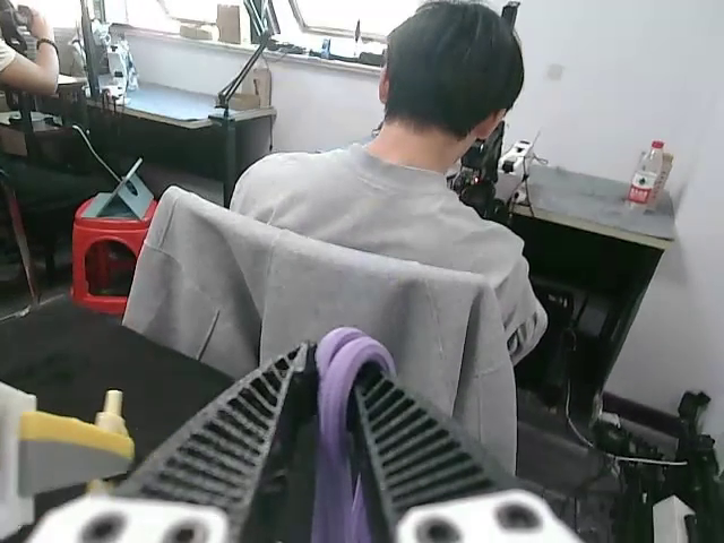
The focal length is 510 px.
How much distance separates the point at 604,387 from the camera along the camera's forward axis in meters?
1.91

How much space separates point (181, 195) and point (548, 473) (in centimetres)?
150.1

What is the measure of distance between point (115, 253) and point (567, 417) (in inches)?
69.47

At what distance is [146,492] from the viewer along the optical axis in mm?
81

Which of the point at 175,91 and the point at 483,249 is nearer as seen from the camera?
the point at 483,249

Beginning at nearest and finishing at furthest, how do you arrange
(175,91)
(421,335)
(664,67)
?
1. (421,335)
2. (664,67)
3. (175,91)

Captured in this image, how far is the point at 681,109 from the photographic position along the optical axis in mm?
1667

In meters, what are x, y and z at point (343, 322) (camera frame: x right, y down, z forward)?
(-0.016, 0.074, 0.641)

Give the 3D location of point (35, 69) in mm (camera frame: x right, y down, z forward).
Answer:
(-1032, -629, 1637)

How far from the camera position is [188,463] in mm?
89

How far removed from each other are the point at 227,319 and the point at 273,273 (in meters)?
0.12

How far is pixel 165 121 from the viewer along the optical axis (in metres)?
1.99

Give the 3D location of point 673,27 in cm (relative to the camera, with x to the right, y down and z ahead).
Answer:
(100.8, -75.1, 160.5)

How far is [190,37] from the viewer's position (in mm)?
2435

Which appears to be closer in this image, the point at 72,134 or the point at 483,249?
the point at 483,249

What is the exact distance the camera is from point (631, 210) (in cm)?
166.2

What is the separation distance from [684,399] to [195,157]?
2.07 meters

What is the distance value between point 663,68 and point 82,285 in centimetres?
209.2

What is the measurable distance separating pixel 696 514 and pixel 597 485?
1.078 feet

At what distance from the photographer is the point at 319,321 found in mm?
654

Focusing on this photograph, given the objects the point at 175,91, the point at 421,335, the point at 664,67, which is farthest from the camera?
the point at 175,91

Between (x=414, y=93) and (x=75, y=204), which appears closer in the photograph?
(x=414, y=93)

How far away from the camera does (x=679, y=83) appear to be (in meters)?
1.65
